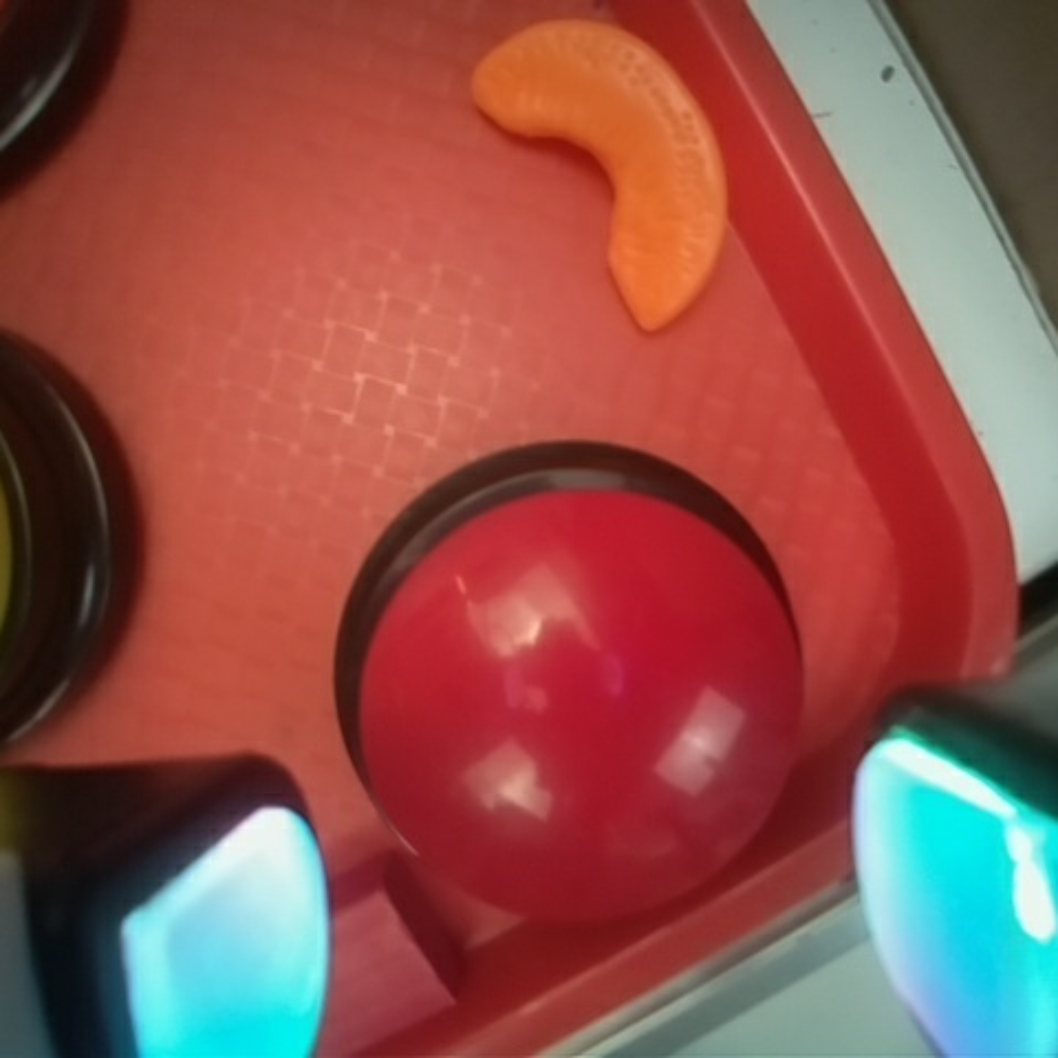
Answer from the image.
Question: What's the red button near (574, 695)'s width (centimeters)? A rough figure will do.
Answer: Best guess: 7 centimeters.

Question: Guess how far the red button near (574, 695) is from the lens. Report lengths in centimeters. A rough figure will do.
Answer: Roughly 11 centimeters.

